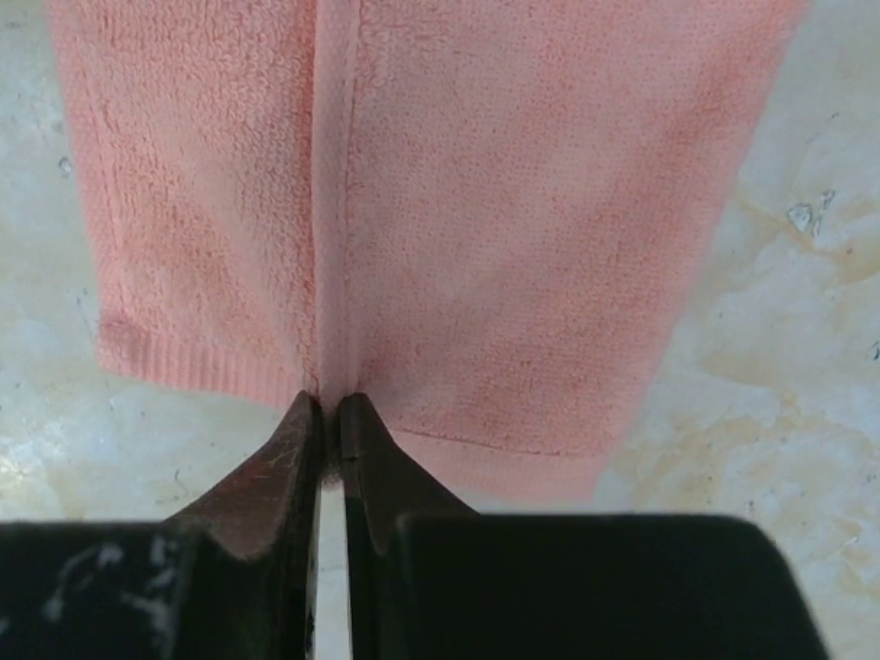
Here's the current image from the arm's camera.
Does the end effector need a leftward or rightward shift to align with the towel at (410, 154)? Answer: Right.
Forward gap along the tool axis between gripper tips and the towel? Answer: 0.050 meters.
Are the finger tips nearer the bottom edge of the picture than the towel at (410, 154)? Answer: Yes.
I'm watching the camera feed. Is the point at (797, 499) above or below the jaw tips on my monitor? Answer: Below.
